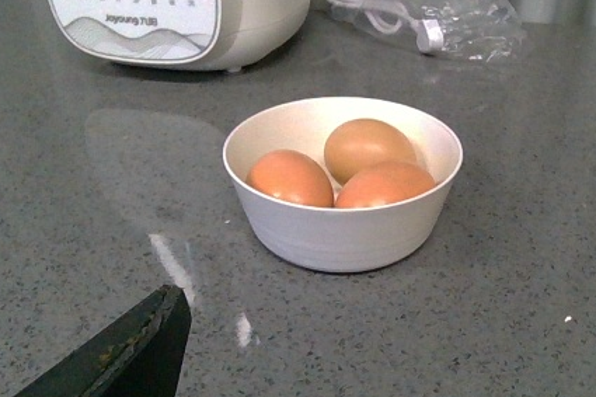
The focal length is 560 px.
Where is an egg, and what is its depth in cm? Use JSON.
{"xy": [292, 177], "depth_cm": 26.7}
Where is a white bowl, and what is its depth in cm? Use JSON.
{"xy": [326, 240], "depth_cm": 24.7}
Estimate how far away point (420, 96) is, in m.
0.465
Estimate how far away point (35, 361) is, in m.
0.220
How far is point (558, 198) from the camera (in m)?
0.333
